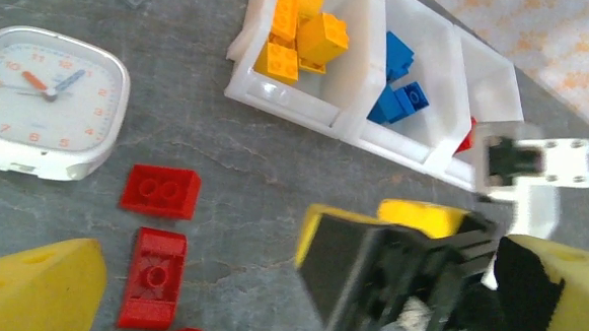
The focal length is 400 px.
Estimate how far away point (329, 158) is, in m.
0.404
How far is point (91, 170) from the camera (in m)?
0.261
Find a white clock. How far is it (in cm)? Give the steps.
Pixel: (44, 104)
Edges: (30, 174), (59, 34)
Span in pixels = sqrt((59 - 30)**2 + (174 - 34)**2) = 143 px
Actual span ~ 9.4 cm
Depth = focal length * actual span / span in pixels = 400 * 9.4 / 143 = 26.3 cm
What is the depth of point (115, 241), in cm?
27.5
